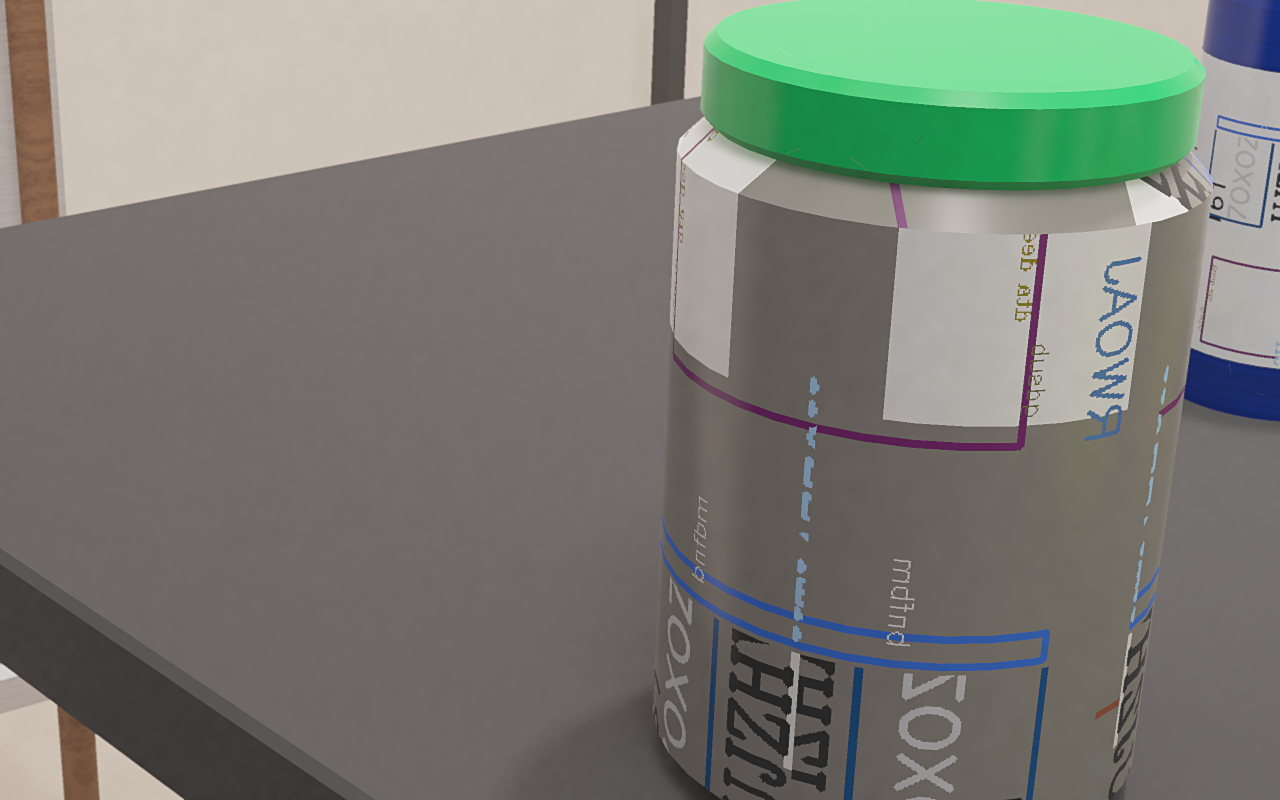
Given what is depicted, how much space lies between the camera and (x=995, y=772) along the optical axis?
0.337m

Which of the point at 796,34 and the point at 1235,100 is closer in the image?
the point at 796,34

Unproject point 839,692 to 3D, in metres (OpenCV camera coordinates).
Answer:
(0.032, 0.048, 0.333)

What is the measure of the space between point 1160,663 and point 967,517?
0.119 m

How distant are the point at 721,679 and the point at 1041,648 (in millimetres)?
54

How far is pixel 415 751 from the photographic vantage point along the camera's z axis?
0.376 meters

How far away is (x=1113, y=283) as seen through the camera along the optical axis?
31.1 centimetres

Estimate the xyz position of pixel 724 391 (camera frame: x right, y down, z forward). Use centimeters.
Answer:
(1.4, -0.1, 33.1)

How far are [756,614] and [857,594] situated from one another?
19mm

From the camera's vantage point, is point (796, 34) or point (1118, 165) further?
point (796, 34)

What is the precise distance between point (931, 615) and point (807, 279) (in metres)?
0.058

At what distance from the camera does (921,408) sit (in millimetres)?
313

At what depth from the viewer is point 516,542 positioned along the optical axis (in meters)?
0.461

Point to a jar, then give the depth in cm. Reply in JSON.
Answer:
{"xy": [923, 398], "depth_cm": 31.2}

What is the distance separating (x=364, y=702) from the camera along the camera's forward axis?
39.2cm

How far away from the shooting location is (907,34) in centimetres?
33.9

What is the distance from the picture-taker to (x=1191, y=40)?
417.5 cm

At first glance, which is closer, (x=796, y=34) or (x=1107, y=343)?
(x=1107, y=343)
